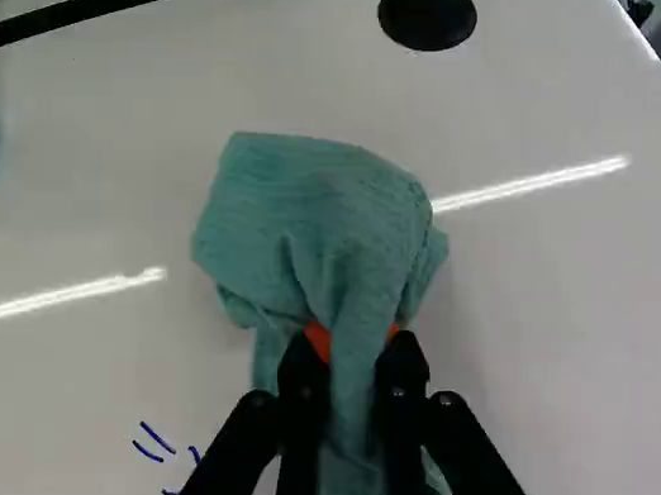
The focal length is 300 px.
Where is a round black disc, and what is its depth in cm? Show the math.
Location: (427, 14)
Edges: (379, 14), (476, 14)
Size in pixels = 476 - 379 = 97 px
Actual size ≈ 9.0 cm
Distance = focal length * actual size / size in pixels = 300 * 9.0 / 97 = 27.8 cm
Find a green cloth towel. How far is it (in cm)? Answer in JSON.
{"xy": [277, 228], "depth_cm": 15.4}
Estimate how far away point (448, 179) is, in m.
0.24
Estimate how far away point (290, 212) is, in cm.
15.2
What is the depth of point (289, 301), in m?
0.15
